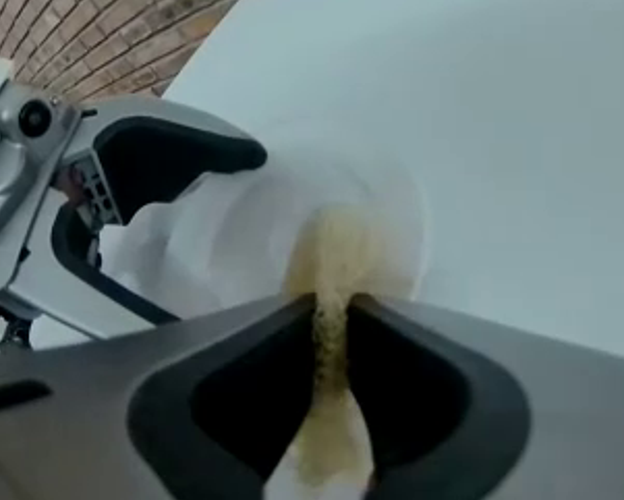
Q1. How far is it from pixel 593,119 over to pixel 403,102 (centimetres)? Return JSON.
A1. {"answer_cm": 10.7}

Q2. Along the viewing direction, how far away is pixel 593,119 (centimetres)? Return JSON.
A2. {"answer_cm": 10.8}

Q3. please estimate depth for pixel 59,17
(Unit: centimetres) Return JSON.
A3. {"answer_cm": 56.4}

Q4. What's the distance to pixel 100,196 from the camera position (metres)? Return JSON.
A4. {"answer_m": 0.178}

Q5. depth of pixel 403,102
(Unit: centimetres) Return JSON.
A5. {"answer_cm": 16.9}

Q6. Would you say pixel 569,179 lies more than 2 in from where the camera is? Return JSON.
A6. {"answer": true}

